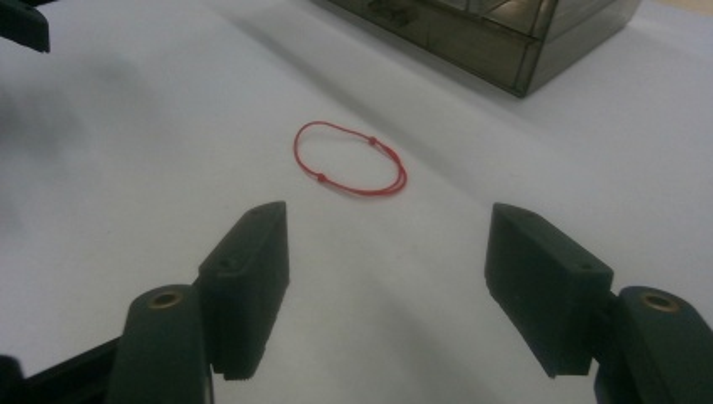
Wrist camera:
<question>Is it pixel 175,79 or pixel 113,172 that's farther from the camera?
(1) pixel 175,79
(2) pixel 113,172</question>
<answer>1</answer>
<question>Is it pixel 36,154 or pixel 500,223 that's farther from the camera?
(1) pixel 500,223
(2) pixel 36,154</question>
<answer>2</answer>
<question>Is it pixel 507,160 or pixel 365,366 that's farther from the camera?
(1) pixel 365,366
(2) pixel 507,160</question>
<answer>2</answer>
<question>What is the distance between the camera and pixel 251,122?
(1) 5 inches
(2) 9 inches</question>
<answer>2</answer>
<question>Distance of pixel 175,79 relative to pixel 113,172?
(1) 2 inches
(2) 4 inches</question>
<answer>2</answer>
